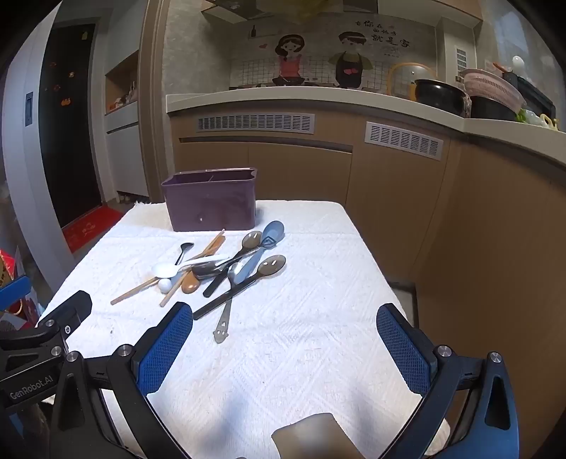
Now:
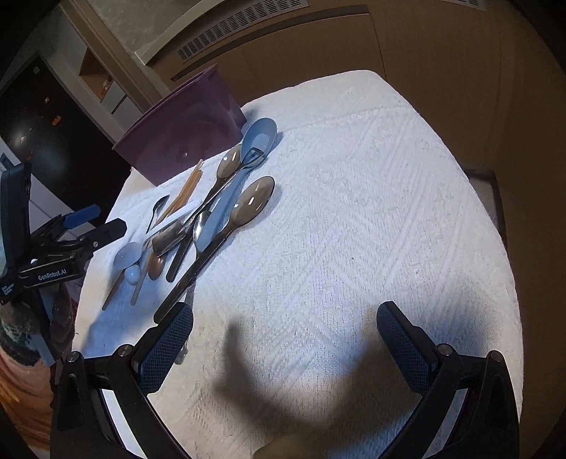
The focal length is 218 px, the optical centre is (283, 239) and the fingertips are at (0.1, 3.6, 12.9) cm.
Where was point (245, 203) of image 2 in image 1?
[268, 265]
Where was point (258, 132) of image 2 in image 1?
[271, 228]
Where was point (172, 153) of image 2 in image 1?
[193, 213]
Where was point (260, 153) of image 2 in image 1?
[272, 240]
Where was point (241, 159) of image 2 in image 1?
[261, 241]
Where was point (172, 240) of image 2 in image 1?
[208, 273]
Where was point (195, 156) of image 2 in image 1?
[214, 224]
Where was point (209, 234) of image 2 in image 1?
[243, 275]
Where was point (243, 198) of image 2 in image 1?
[267, 262]
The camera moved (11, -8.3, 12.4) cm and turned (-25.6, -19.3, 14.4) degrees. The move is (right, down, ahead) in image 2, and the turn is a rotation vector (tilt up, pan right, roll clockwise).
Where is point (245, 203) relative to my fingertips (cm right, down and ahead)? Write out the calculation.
Match in image 1: (268, 265)
Lens distortion: small
With the camera's turn undone = (268, 265) rotated by (25.6, 19.3, -14.4) degrees = (339, 157)
Shift in x = 339 − 245 = 94 px
Pixels from centre = 339 − 283 = 56 px
Depth = (focal length × move right − pixels from centre × move ahead) / shift = (218 × 11 − 56 × 12.4) / 94 = (2398 − 694.4) / 94 = 1703.6 / 94 = 18.1 cm
Right of the camera = (x − centre x) × depth / focal length = (245 − 283) × 18.1 / 218 = -3.2 cm
Down from the camera = (y − centre y) × depth / focal length = (203 − 239) × 18.1 / 218 = -3.0 cm
From the fingertips = (right, down, depth) − fingertips = (-3.2, -3.0, 18.1) − (0.1, 3.6, 12.9) = (-3.3, -6.6, 5.2) cm
Would the fingertips close on that exact spot? no
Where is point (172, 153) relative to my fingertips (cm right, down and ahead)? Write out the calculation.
Match in image 1: (193, 213)
Lens distortion: too large to triangulate
Depth ≈ 26.0 cm
Right of the camera ≈ -15.6 cm
Down from the camera ≈ -12.2 cm
From the fingertips = (right, down, depth) − fingertips = (-15.6, -12.2, 26.0) − (0.1, 3.6, 12.9) = (-15.7, -15.8, 13.1) cm
Would the fingertips close on that exact spot? no
